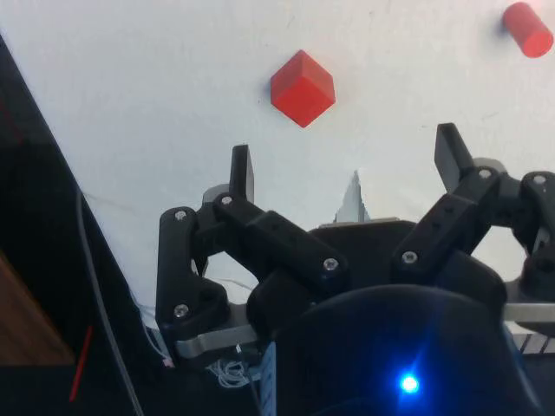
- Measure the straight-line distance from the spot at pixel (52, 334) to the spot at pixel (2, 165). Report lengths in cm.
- roughly 63.8 cm
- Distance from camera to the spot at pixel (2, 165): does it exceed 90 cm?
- Yep.
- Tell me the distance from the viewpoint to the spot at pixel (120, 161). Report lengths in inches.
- About 27.1 in from the camera.
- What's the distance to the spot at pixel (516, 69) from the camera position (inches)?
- About 22.9 in.
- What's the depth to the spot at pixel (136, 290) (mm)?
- 902 mm or so.
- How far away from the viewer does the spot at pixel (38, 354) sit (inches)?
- About 46.5 in from the camera.
